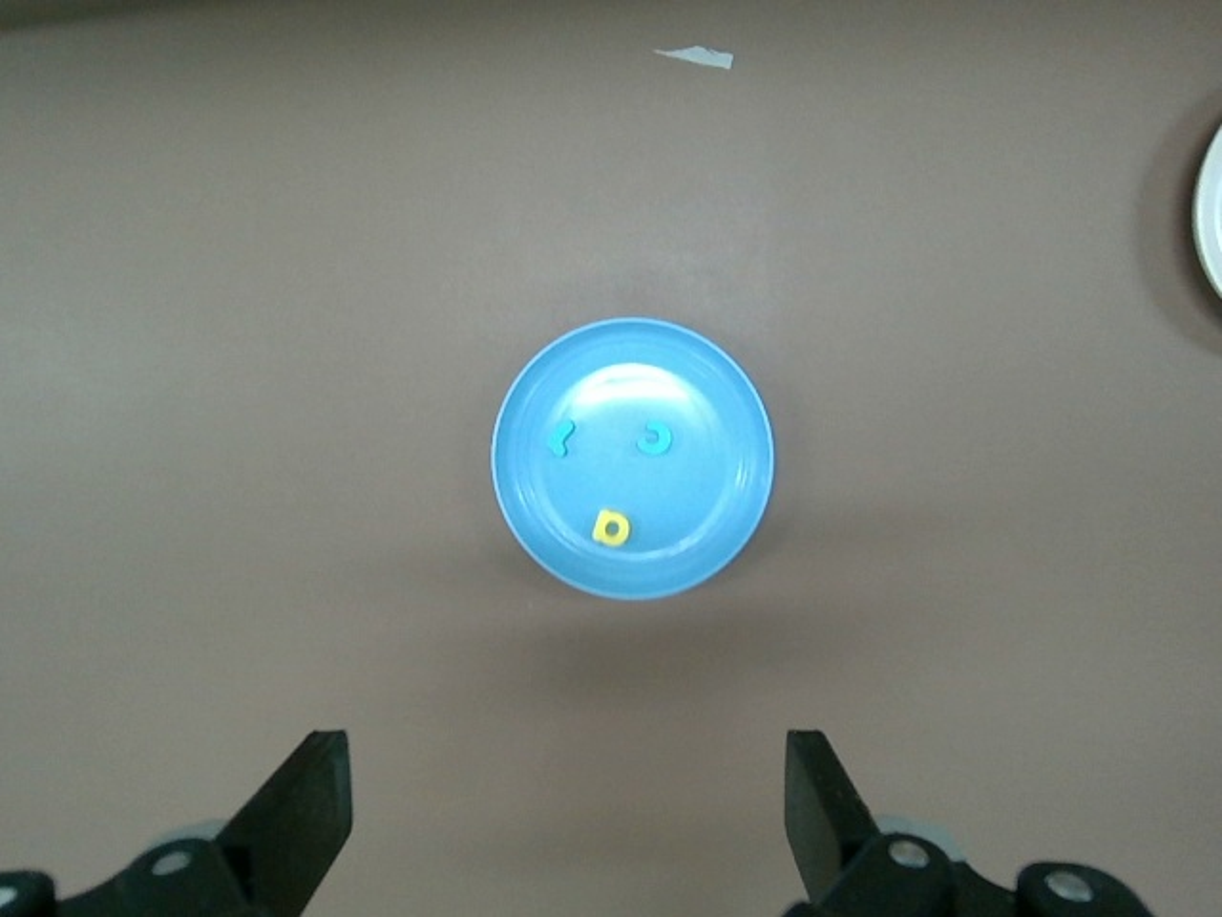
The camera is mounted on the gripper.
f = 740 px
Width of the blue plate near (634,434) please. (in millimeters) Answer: 197
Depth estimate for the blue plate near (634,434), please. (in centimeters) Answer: 53
